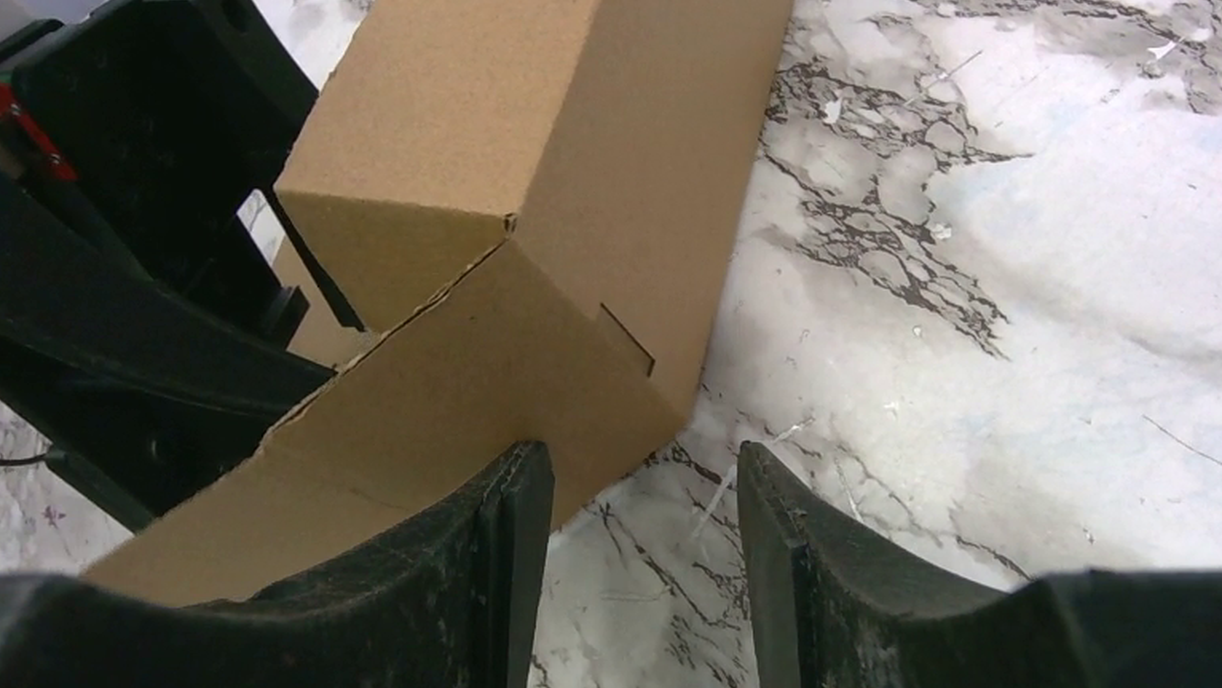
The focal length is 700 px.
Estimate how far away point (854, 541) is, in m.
0.088
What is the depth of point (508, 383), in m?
0.135
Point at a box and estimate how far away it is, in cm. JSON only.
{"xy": [514, 181], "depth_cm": 11.3}
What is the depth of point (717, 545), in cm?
17.6
